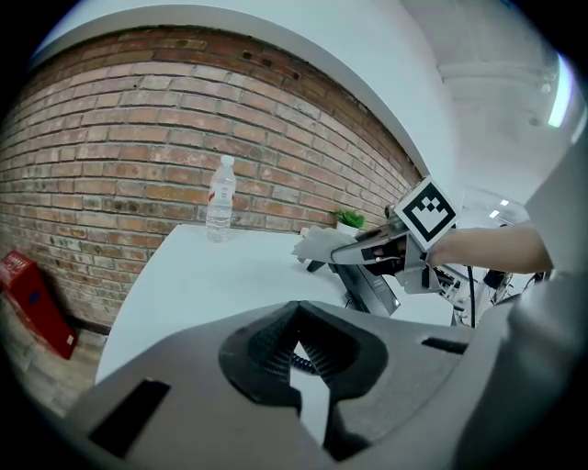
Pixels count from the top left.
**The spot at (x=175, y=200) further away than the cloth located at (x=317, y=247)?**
yes

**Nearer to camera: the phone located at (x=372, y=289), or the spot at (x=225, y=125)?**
the phone located at (x=372, y=289)

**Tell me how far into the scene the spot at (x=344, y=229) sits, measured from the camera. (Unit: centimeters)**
62.4 cm

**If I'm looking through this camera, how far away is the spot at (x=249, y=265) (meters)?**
0.304 m

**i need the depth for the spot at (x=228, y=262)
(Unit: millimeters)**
290 mm

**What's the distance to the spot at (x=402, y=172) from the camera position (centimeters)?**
84.3 cm

